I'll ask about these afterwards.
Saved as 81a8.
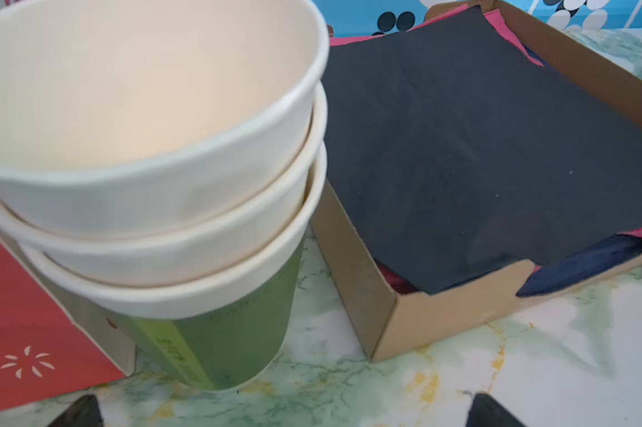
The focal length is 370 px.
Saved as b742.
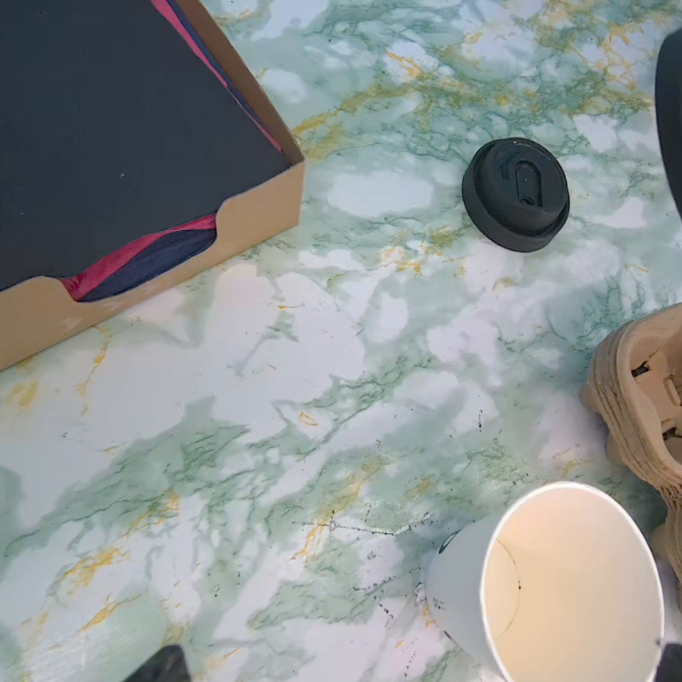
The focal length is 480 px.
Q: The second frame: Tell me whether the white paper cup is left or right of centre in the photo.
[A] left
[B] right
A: B
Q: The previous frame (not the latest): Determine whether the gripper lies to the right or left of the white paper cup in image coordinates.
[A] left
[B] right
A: B
